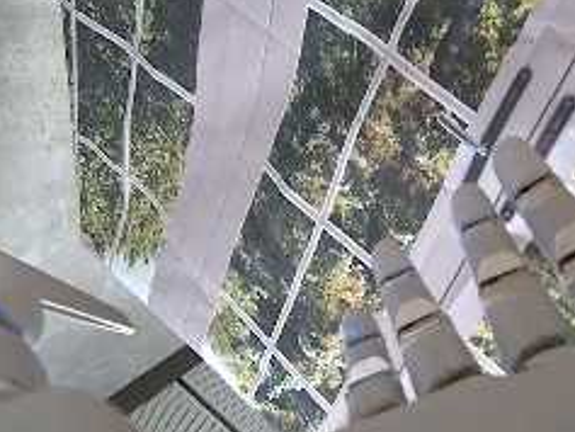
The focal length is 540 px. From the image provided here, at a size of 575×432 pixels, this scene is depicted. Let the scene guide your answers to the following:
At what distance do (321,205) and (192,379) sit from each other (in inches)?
47.71

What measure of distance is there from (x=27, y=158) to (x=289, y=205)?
0.636m

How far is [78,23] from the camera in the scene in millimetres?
914

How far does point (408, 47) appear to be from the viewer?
529 mm

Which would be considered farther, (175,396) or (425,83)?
(175,396)

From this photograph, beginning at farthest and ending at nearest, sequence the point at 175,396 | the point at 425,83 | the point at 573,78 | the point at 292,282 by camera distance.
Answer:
the point at 175,396 → the point at 292,282 → the point at 425,83 → the point at 573,78

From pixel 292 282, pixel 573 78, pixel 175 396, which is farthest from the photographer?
pixel 175 396

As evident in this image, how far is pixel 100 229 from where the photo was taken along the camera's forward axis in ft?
3.499

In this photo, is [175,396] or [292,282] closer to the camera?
[292,282]

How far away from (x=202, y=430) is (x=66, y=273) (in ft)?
1.922

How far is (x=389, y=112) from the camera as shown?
1.827 ft

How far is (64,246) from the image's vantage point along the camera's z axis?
1.264 meters

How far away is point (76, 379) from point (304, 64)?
1207mm

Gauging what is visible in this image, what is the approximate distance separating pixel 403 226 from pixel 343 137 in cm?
11.6

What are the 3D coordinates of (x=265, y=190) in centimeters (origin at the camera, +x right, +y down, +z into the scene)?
(-2.2, -2.9, 71.3)

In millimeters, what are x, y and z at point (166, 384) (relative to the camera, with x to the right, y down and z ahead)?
(-349, 472, 1713)

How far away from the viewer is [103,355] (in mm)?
1568

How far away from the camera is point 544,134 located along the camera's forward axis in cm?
44.3

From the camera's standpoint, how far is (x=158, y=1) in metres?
0.773

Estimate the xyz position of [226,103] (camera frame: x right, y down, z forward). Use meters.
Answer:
(-0.072, -0.135, 0.740)

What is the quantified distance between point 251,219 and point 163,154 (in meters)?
0.204

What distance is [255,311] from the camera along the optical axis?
2.506 feet
